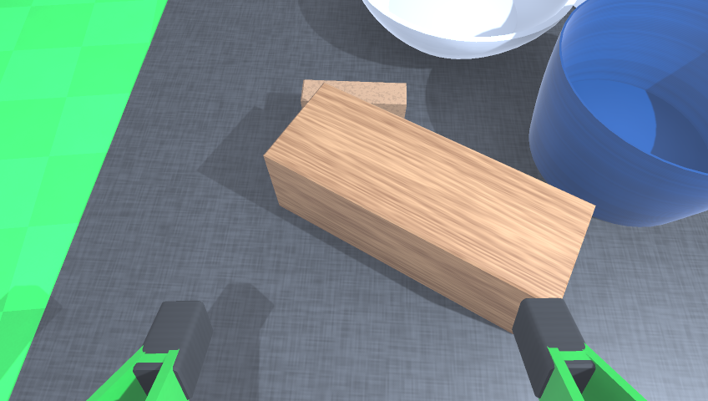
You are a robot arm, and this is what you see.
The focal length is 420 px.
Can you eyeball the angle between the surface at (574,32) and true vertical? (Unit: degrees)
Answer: 7
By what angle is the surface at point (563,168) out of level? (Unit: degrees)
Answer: 80
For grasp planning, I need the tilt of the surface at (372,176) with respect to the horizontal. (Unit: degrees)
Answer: 0
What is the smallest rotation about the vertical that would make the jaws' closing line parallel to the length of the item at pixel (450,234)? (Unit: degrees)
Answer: 31
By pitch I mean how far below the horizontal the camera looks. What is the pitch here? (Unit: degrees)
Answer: 62
